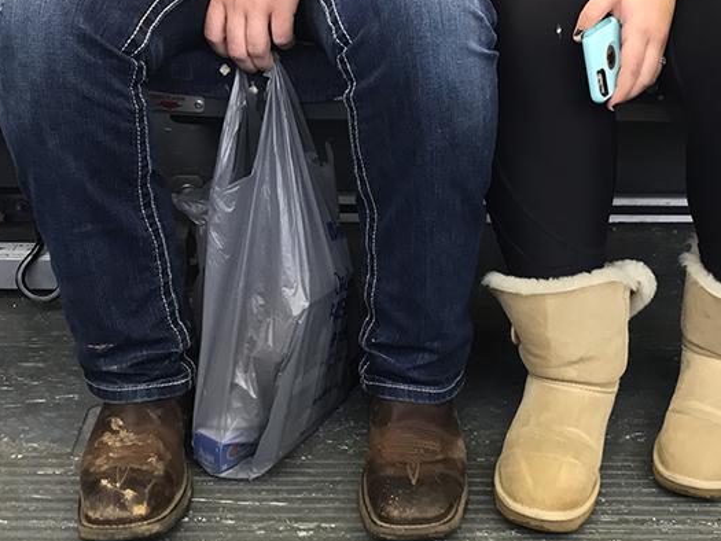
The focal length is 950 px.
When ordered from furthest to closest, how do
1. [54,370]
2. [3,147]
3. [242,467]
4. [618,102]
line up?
1. [3,147]
2. [54,370]
3. [242,467]
4. [618,102]

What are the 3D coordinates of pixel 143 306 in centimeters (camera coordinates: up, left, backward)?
(-4, 23, -103)

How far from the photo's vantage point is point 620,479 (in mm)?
1107

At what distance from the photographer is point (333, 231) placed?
1.12 meters

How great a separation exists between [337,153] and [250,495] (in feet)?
2.74

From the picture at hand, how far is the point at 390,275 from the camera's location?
100cm

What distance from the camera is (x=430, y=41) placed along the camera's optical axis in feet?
2.93

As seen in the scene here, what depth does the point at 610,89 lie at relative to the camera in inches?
35.9

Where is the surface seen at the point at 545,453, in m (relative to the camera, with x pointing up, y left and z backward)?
(-0.20, -0.20, -1.03)

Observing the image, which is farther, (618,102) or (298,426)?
(298,426)

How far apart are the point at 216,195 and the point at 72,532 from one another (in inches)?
15.4

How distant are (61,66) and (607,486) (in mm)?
746

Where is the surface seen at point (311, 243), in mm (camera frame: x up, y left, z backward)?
(30, 56, -1070)

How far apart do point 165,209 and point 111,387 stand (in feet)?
0.68

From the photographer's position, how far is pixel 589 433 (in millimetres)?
1052

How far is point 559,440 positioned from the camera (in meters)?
1.04

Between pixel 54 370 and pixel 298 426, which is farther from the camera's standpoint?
pixel 54 370

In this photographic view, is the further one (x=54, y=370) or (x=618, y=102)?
(x=54, y=370)

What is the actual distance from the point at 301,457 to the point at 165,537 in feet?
0.64

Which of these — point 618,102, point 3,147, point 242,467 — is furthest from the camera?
point 3,147

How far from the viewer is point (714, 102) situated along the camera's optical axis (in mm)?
946

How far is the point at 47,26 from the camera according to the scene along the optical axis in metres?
0.90

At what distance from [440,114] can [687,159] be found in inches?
12.0
